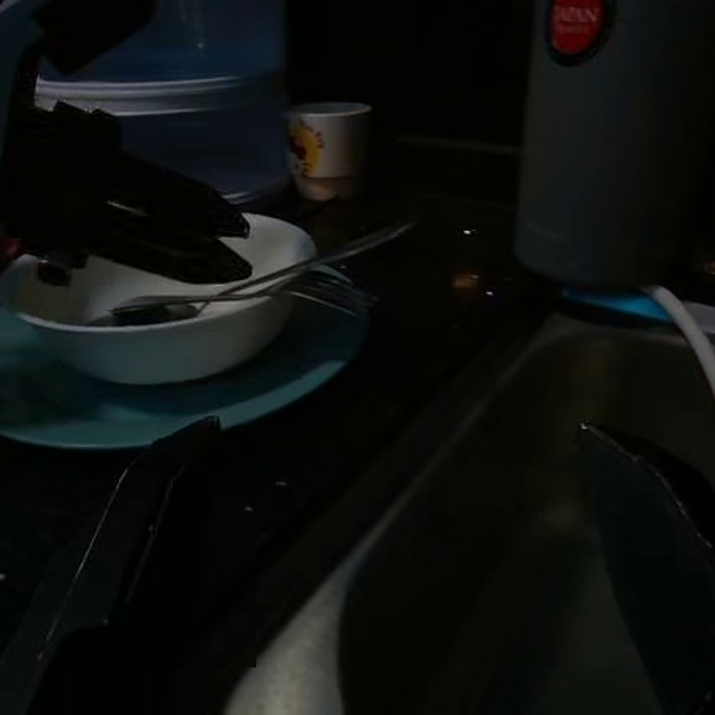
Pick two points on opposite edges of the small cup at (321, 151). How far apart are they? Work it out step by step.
True size ≈ 7.5 cm
Opposite edges: (289, 151), (368, 151)
Size in the image = 368 - 289 = 79 px
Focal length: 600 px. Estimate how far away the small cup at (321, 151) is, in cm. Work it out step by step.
Depth = focal length × true size / size in the image = 600 × 7.5 / 79 = 57.0 cm
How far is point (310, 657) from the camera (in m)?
0.210
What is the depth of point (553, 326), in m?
0.416
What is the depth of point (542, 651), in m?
0.406
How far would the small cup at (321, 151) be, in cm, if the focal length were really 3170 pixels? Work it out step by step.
Depth = focal length × true size / size in the image = 3170 × 7.5 / 79 = 300.9 cm
